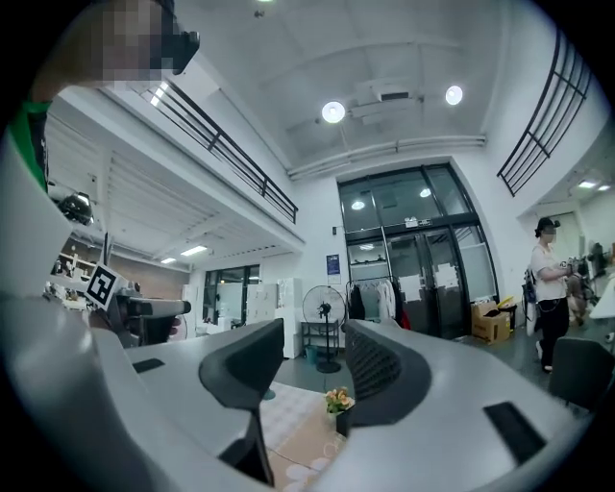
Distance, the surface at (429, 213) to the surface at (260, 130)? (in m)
approx. 4.86 m

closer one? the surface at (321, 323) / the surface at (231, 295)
the surface at (321, 323)

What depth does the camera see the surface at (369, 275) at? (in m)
approx. 3.30 m

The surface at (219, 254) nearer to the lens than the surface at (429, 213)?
nope

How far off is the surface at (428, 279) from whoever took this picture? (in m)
approx. 2.74 m

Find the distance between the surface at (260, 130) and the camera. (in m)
approx. 2.96 m

